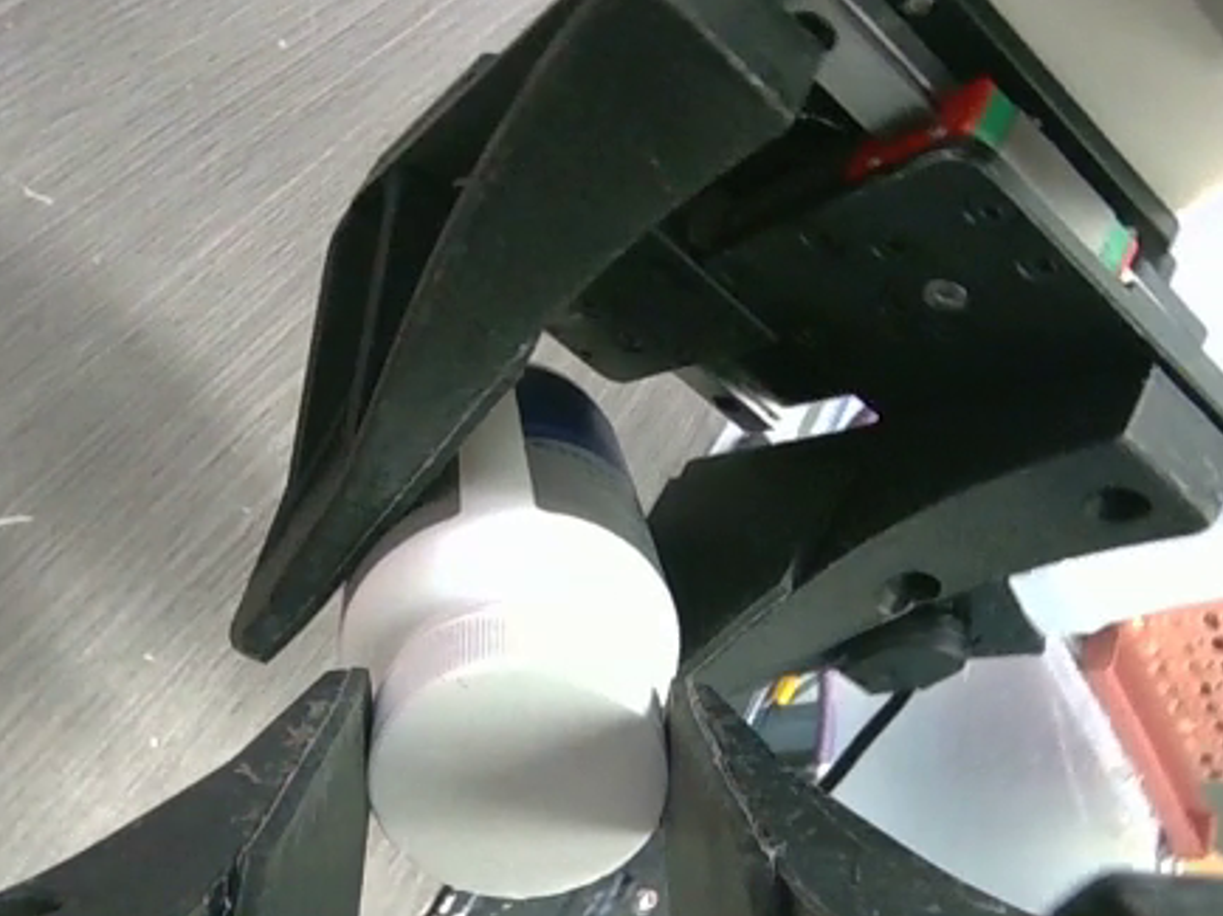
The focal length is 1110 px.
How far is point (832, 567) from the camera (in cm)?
16.0
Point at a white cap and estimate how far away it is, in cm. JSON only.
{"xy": [519, 751], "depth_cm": 13.8}
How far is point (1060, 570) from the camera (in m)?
0.354
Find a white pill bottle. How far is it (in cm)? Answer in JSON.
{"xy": [508, 618], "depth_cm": 13.8}
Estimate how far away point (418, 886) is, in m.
0.359
